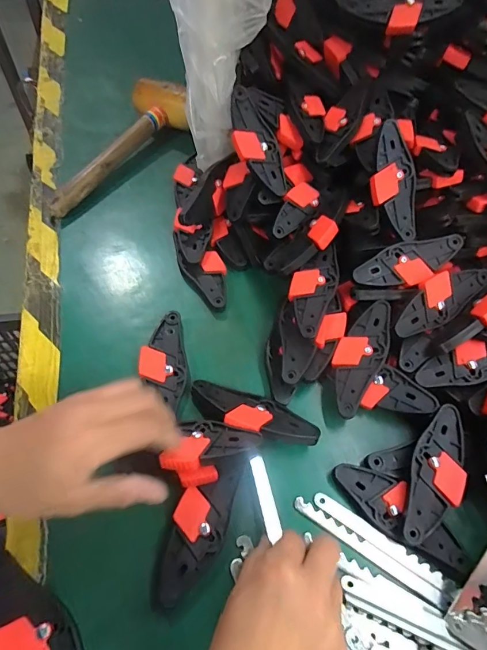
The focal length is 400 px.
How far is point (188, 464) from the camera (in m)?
0.325
